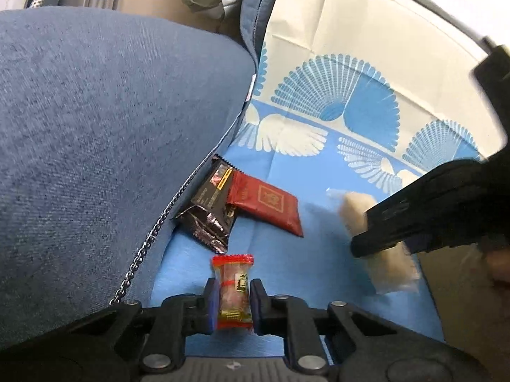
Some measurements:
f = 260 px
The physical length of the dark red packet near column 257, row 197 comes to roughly 76 millimeters.
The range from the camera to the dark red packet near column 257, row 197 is 258 millimeters.
